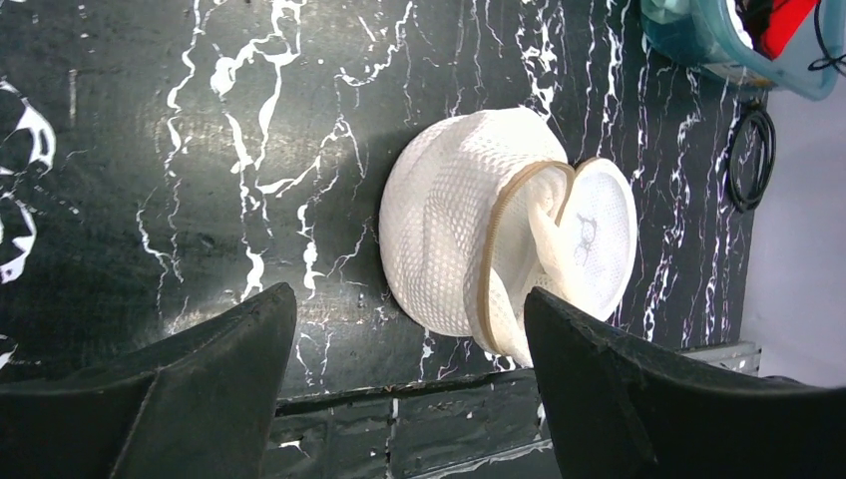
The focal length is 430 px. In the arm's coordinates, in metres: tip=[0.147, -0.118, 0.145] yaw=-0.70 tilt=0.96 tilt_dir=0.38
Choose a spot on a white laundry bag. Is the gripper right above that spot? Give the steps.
White laundry bag: pixel (489, 235)
Where the gripper would land: (286, 260)
Gap right in the picture ≈ 0.048 m
Gap up in the picture ≈ 0.019 m
Picture right, in the arm's axes = (cos(yaw), sin(yaw)) = (cos(-0.70), sin(-0.70)) = (0.765, -0.644)
Picture up, in the arm's axes = (-sin(yaw), cos(yaw)) = (0.644, 0.765)
Move = gap right * picture right + gap up * picture up = 0.048 * (0.765, -0.644) + 0.019 * (0.644, 0.765) = (0.049, -0.016) m
Goal = tip + move = (0.147, -0.118) + (0.049, -0.016) = (0.196, -0.134) m
Distance to move = sqrt(0.049^2 + (-0.016)^2) = 0.052 m
Lined up (within 0.02 m)? 0.052 >= 0.02, so no
